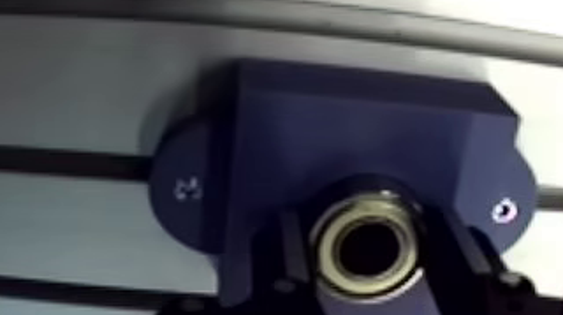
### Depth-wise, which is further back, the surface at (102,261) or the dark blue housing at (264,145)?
The surface at (102,261)

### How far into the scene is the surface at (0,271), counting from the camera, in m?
0.212 meters

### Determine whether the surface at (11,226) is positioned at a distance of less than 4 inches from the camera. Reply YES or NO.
NO

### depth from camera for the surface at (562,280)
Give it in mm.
229 millimeters

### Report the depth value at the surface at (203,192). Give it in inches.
7.5 inches

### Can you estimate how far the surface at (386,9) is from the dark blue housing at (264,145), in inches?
2.0 inches

